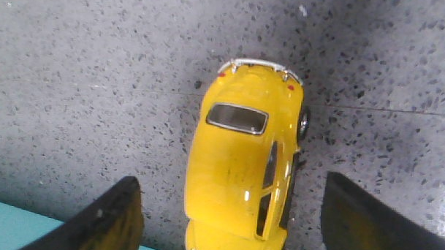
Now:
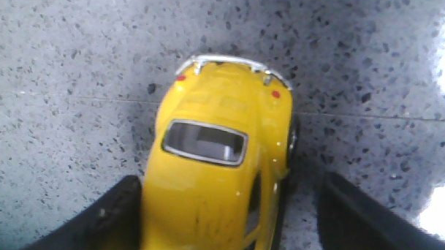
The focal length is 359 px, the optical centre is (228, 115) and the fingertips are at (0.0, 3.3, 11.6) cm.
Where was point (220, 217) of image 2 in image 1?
[245, 170]
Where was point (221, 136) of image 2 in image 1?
[250, 114]
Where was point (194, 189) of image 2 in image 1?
[228, 150]
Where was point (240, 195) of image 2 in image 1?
[260, 155]
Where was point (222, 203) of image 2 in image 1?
[247, 160]
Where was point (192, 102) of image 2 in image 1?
[229, 91]
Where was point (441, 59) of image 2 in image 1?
[417, 66]
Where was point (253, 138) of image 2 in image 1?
[272, 117]
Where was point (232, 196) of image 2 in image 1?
[255, 155]
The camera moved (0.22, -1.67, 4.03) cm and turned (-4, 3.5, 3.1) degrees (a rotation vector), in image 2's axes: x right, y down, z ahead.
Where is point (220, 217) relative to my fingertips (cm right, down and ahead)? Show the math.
Same point in image 1: (245, 170)
Lens distortion: small
With the camera's turn undone = (245, 170) rotated by (4, -3.5, -3.1) degrees = (225, 144)
Disparity in y = 144 - 217 = -73 px
Pixels from centre = 144 - 115 = 29 px
Depth = (focal length * move down - pixels from centre * move ahead) / disparity = (359 * (-1.67) - 29 * 4.03) / (-73) = (-599.53 - 116.87) / (-73) = -716.4 / (-73) = 9.8 cm
Right of the camera = (x - centre x) * depth / focal length = (220 - 228) * 9.8 / 359 = -0.2 cm
Down from the camera = (y - centre y) * depth / focal length = (217 - 115) * 9.8 / 359 = 2.8 cm
Offset = (right, down, depth) - fingertips = (-0.2, 2.8, 9.8) - (0.0, 3.3, 11.6) = (-0.2, -0.5, -1.8) cm
Would the fingertips close on that exact spot? maybe
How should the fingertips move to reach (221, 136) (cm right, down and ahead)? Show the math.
Same point in image 1: (250, 114)
Lens distortion: small
With the camera's turn undone = (250, 114) rotated by (4, -3.5, -3.1) degrees = (227, 88)
Disparity in y = 88 - 136 = -48 px
Pixels from centre = 88 - 115 = -27 px
Depth = (focal length * move down - pixels from centre * move ahead) / disparity = (359 * (-1.67) - (-27) * 4.03) / (-48) = (-599.53 - (-108.81)) / (-48) = -490.72 / (-48) = 10.2 cm
Right of the camera = (x - centre x) * depth / focal length = (221 - 228) * 10.2 / 359 = -0.2 cm
Down from the camera = (y - centre y) * depth / focal length = (136 - 115) * 10.2 / 359 = 0.6 cm
Offset = (right, down, depth) - fingertips = (-0.2, 0.6, 10.2) - (0.0, 3.3, 11.6) = (-0.2, -2.7, -1.4) cm
Would the fingertips close on that exact spot? no
